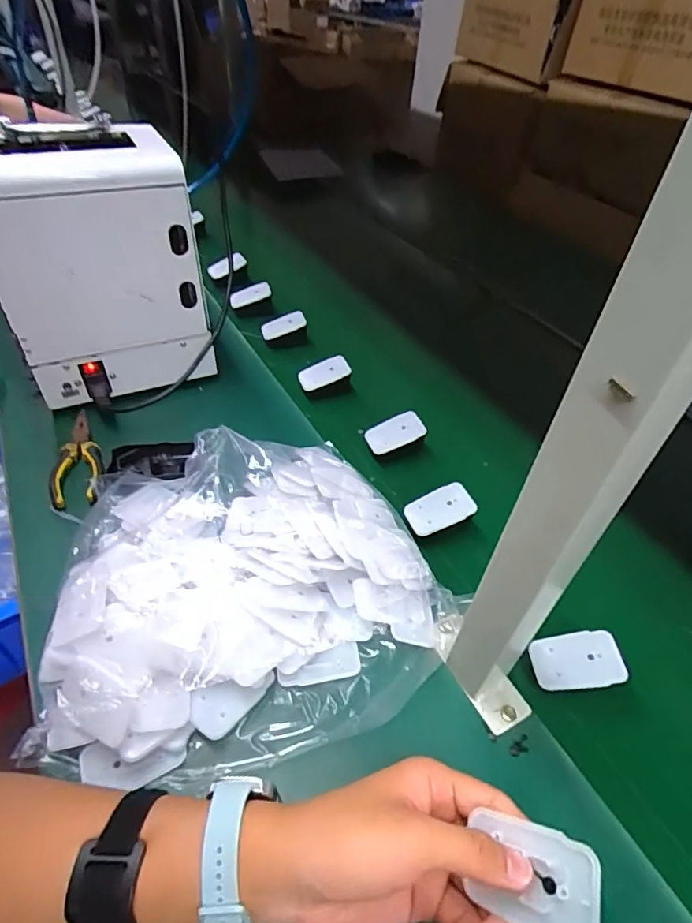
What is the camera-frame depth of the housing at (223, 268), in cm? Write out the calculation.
Edges: (208, 275), (245, 257)
True size parallel to the image plane ≈ 7.4 cm
Apparent size = √((245 - 208)² + (275 - 257)²) = 41 px
Focal length ≈ 500 px
Distance = focal length × true size / apparent size = 500 × 7.4 / 41 = 90.2 cm
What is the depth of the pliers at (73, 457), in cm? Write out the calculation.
Edges: (85, 411), (56, 512)
True size parallel to the image plane ≈ 11.8 cm
Apparent size = √((85 - 56)² + (512 - 411)²) = 105 px
Distance = focal length × true size / apparent size = 500 × 11.8 / 105 = 56.2 cm
